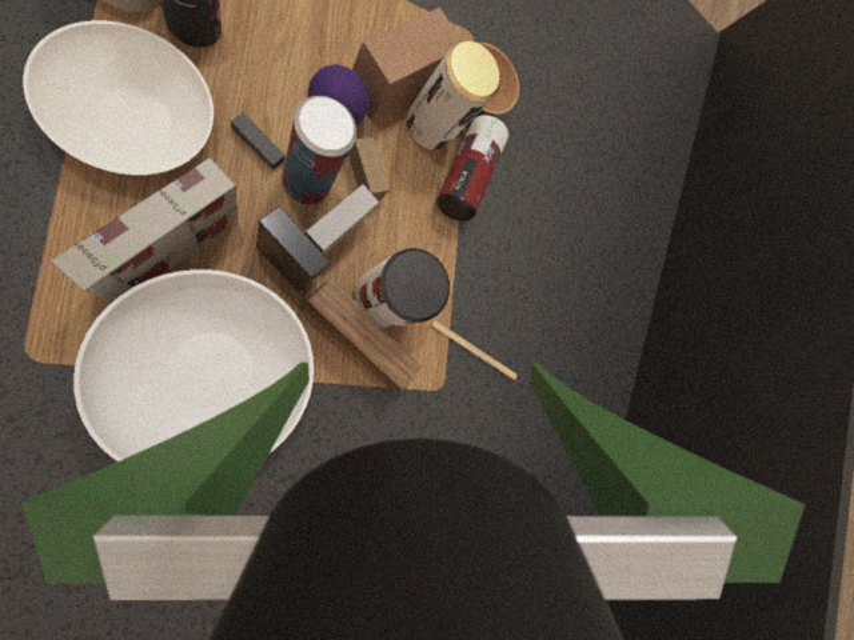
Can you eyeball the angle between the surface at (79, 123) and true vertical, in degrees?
~56 deg
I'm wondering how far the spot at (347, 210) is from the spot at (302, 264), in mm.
~91 mm
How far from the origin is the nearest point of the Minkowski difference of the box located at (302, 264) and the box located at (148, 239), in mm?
~33 mm
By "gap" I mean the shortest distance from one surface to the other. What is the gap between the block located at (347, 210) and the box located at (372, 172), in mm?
~14 mm
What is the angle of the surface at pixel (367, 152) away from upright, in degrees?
~89 deg
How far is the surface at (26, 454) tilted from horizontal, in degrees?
~0 deg
